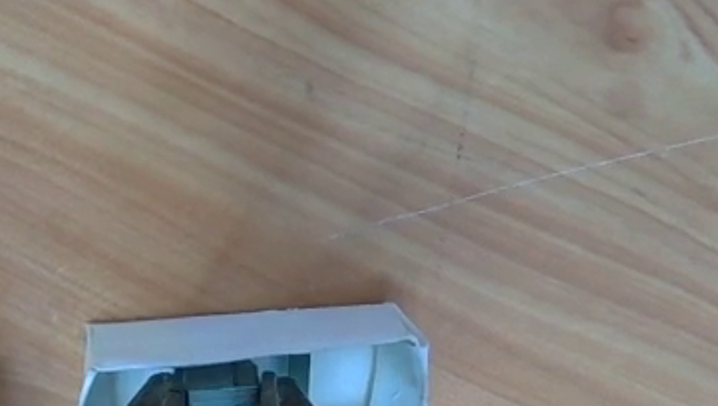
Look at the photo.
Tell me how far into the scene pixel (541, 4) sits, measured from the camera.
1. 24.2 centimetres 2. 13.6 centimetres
2.
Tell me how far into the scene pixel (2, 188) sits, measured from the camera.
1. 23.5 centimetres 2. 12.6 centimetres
2.
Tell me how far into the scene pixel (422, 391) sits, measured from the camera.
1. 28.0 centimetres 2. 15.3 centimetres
2.
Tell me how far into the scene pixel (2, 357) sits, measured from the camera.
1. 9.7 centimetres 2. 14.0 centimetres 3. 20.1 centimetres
2.
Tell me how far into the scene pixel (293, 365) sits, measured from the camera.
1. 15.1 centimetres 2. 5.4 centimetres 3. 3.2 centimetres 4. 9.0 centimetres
1.
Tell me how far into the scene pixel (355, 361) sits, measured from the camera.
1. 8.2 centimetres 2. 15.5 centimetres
2.
